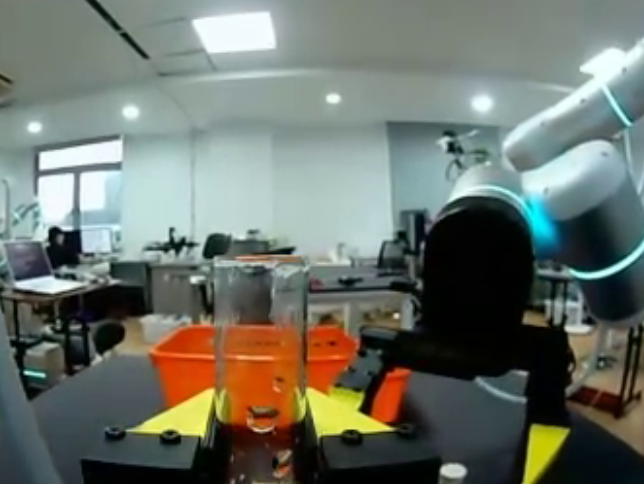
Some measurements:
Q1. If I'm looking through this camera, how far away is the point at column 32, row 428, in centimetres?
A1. 18.1 centimetres

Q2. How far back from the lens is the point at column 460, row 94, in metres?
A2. 4.370 metres

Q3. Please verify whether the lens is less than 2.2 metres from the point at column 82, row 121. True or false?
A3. false

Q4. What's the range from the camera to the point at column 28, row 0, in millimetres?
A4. 1875 millimetres

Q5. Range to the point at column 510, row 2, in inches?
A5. 98.4 inches

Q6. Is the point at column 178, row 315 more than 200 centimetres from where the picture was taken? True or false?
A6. true

